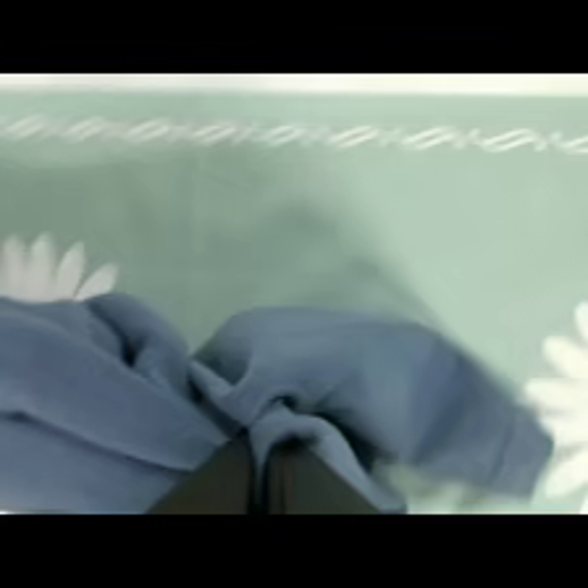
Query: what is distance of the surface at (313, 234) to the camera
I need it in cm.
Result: 30.8 cm
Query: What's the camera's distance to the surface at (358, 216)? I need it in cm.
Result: 30.1 cm
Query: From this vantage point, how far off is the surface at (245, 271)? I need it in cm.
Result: 32.0 cm
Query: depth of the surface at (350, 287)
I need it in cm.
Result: 30.8 cm
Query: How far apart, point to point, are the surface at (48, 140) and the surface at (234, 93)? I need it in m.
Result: 0.108 m
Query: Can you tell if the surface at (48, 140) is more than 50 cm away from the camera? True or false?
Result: false
